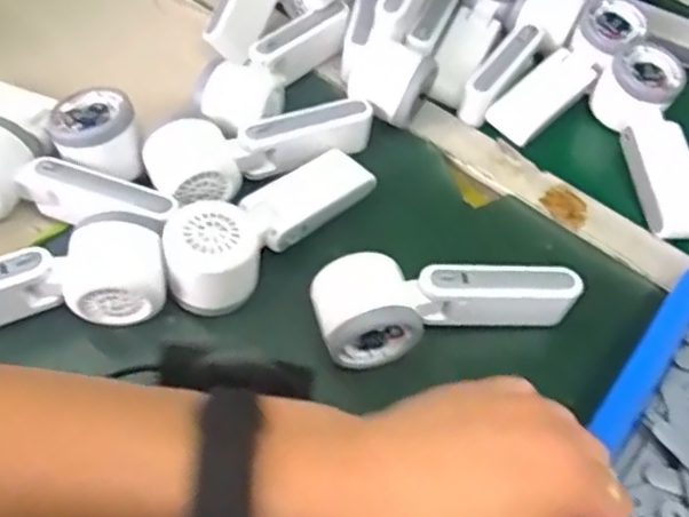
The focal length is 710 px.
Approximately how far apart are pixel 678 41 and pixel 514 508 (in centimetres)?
56.3

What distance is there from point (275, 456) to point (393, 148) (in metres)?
0.358

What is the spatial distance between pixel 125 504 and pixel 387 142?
38.6 centimetres

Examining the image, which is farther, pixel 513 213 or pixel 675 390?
pixel 513 213

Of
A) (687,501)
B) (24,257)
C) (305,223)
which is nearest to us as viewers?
(687,501)

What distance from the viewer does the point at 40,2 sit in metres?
0.707

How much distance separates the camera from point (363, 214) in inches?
21.34

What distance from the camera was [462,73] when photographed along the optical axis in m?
0.605

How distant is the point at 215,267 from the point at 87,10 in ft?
1.321

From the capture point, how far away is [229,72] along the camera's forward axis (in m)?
0.526

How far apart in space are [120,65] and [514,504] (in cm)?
56.1

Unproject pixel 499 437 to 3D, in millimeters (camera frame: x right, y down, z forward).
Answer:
(62, 71, 280)

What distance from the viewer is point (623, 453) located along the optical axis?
0.414m

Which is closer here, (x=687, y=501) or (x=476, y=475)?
(x=476, y=475)

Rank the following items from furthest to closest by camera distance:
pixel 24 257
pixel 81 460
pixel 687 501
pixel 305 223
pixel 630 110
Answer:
pixel 630 110, pixel 305 223, pixel 24 257, pixel 687 501, pixel 81 460

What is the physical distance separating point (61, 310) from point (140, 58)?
292 mm

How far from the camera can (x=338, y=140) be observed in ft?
1.767

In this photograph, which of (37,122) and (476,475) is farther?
(37,122)

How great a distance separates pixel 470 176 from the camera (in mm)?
555

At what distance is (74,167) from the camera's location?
492 mm

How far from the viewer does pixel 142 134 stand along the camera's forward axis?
49.9 centimetres

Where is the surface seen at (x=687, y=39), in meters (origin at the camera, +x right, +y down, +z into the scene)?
(0.327, -0.209, 0.674)

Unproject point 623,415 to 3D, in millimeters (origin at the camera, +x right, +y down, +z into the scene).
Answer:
(165, 93, 418)
